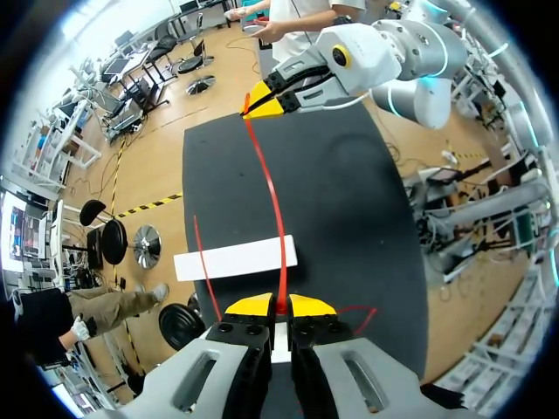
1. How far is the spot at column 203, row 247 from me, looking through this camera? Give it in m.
It's roughly 0.481m from the lens.
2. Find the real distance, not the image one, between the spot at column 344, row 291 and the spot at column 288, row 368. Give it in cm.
Best guess: 28.9cm.
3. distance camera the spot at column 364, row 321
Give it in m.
The camera is 0.427m from the spot at column 364, row 321.
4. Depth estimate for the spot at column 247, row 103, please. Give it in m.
0.184m from the camera.
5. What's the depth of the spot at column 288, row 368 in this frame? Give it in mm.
Estimated at 403mm.
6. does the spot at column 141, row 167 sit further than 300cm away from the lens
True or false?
False.
